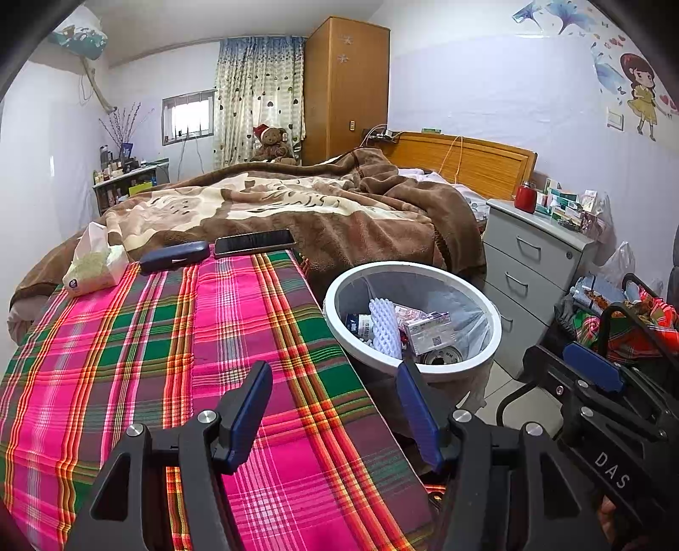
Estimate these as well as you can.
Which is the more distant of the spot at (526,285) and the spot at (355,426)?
the spot at (526,285)
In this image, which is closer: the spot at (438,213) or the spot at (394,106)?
the spot at (438,213)
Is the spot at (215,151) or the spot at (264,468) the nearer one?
the spot at (264,468)
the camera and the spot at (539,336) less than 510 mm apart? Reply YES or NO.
NO
